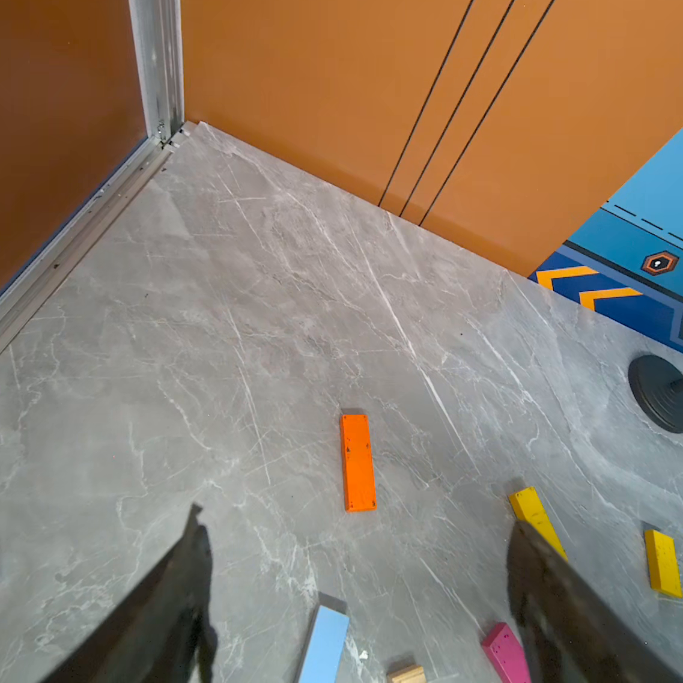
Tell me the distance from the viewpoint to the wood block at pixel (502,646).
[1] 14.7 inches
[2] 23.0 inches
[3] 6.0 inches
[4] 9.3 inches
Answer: [1] 14.7 inches
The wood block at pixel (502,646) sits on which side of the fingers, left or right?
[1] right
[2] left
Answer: [1] right
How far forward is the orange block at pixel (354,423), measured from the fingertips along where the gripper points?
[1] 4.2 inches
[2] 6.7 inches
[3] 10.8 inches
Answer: [3] 10.8 inches
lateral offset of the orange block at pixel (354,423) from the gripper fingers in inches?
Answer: left: 0.4 inches
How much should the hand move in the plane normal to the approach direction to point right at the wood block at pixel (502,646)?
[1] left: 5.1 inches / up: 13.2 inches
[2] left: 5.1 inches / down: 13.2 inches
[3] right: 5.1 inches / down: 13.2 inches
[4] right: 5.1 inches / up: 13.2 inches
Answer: [3] right: 5.1 inches / down: 13.2 inches
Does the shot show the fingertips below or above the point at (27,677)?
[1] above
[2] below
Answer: [1] above
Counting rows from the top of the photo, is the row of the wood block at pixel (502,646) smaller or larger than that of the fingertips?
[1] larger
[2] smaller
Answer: [1] larger
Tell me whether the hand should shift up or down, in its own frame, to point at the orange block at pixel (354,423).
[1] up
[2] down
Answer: [2] down
